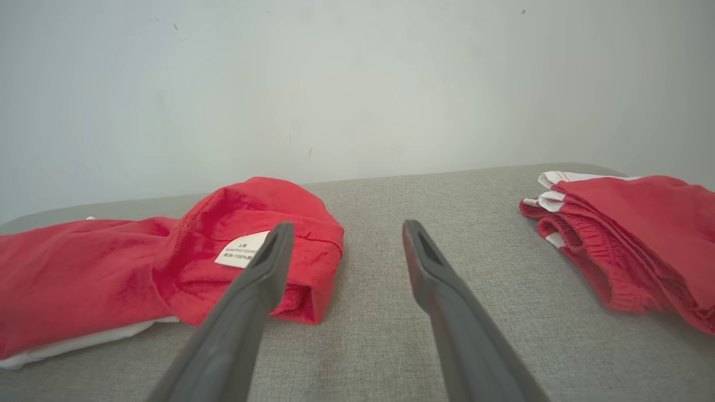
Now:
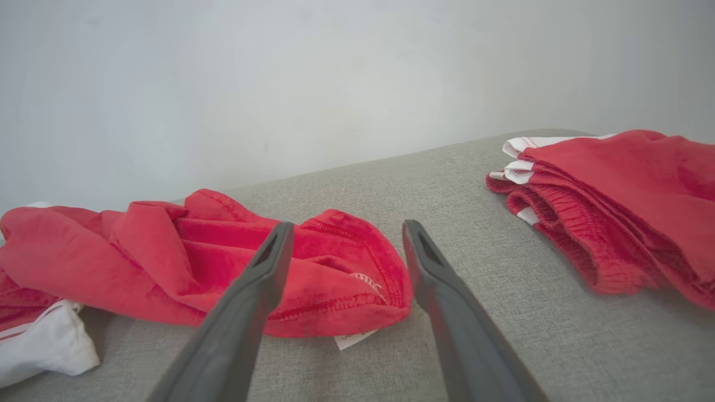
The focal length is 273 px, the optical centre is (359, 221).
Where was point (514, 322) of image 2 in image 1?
[538, 324]
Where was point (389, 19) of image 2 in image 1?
[439, 49]
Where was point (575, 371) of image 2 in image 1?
[586, 367]
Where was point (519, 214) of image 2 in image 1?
[548, 238]
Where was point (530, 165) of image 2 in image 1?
[562, 196]
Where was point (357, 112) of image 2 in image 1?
[399, 129]
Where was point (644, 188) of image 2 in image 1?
[660, 227]
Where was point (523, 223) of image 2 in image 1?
[550, 245]
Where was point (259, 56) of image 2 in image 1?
[318, 70]
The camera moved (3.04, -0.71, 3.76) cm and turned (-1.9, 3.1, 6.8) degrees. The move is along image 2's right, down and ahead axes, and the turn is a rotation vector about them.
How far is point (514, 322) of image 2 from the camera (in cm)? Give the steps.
Same point in image 1: (538, 324)
Lens distortion: small
Without the rotation = (538, 324) rotated by (1.9, -3.1, -6.8) degrees = (526, 291)
Parallax in y = 291 - 322 = -31 px
Pixels from centre = 291 - 221 = 70 px
Depth = (focal length * move down - pixels from centre * move ahead) / parallax = (273 * (-0.71) - 70 * 3.76) / (-31) = (-193.83 - 263.2) / (-31) = -457.03 / (-31) = 14.7 cm
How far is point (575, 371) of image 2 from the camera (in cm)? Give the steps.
Same point in image 1: (586, 367)
Lens distortion: too large to triangulate
Estimated depth ≈ 12.5 cm
